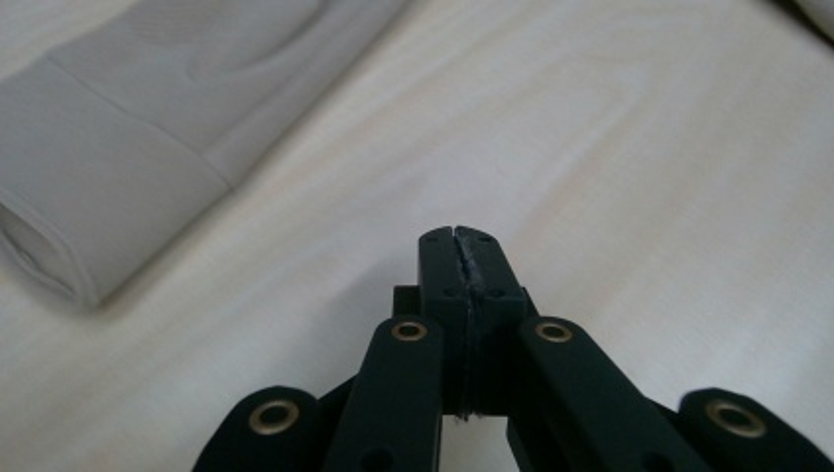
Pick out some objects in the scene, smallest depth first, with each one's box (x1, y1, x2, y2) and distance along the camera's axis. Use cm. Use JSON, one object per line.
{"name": "dark object", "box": [195, 228, 834, 472], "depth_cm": 9.4}
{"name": "gray folded cloth", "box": [0, 0, 409, 307], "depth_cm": 15.4}

